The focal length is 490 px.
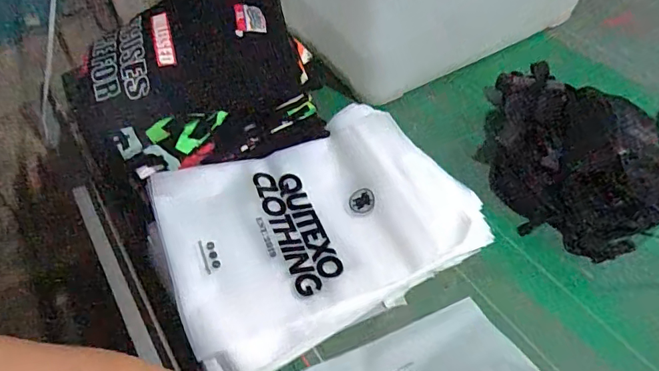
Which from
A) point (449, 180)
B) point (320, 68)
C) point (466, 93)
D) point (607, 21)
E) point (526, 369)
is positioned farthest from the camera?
point (607, 21)

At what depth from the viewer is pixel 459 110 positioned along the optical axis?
84.2 cm

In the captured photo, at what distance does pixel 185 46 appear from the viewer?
0.664 meters

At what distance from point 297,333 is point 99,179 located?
0.338 meters

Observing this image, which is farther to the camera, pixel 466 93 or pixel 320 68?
pixel 466 93

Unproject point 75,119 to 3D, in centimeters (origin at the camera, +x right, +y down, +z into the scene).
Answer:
(-32.3, -8.3, 60.0)

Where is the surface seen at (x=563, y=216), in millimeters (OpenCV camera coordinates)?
(326, 44, 706)

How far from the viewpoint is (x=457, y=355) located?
1.866 feet

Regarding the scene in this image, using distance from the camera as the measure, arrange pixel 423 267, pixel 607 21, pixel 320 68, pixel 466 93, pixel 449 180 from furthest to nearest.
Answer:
pixel 607 21, pixel 466 93, pixel 320 68, pixel 449 180, pixel 423 267

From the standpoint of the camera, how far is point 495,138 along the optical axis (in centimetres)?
79.1

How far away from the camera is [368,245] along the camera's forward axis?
640mm

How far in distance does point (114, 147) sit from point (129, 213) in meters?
0.100

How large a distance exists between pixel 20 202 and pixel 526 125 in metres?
0.754

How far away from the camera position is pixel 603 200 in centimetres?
70.3

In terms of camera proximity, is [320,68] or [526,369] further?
[320,68]

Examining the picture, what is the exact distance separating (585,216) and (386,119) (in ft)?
1.006

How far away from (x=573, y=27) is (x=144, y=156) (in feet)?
3.035

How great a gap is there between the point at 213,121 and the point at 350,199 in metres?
0.215

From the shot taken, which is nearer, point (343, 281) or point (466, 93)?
point (343, 281)

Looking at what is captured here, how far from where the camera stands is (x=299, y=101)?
748mm

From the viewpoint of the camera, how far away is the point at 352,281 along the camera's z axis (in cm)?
61.0

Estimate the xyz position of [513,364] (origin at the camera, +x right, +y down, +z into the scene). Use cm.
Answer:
(20.2, 19.8, 55.1)

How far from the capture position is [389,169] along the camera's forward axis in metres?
0.698
